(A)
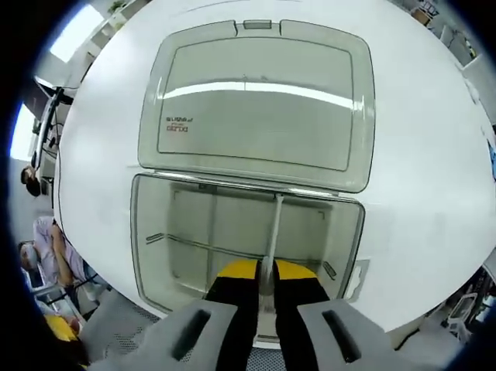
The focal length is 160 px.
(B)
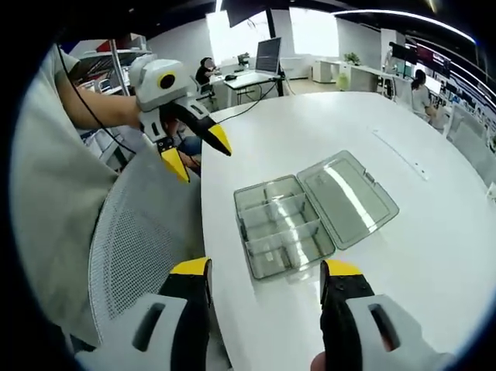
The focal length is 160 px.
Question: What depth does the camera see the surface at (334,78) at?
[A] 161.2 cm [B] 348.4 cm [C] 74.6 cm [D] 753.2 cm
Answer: [B] 348.4 cm

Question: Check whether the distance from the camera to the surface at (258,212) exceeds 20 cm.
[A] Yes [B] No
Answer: [A] Yes

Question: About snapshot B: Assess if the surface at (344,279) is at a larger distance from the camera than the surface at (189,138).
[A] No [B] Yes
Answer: [A] No

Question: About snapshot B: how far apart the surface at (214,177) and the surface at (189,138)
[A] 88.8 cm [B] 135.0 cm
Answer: [A] 88.8 cm

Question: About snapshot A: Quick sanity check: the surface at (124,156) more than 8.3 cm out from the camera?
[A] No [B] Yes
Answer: [B] Yes

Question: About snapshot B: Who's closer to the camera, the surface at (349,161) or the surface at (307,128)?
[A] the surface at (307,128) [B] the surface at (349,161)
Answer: [B] the surface at (349,161)

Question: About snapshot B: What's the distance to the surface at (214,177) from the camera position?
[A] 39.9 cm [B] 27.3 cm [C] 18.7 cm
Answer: [A] 39.9 cm

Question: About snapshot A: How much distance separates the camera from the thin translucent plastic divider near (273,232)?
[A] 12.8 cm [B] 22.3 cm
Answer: [A] 12.8 cm

